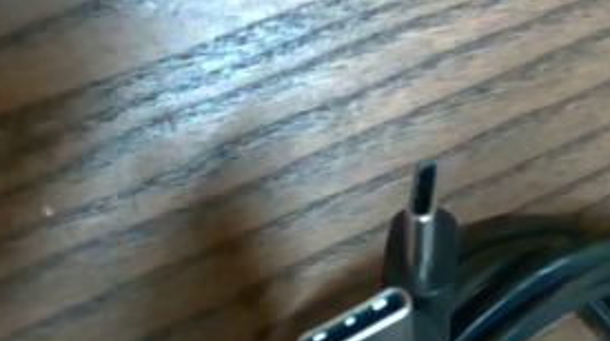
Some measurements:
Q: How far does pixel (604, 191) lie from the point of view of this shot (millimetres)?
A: 127
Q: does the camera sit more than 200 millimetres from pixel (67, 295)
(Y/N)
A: N.
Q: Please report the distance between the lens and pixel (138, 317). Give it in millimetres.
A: 104
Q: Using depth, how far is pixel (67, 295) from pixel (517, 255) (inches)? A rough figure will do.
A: 3
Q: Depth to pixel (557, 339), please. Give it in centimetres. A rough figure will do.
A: 13
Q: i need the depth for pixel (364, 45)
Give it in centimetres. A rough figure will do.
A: 11
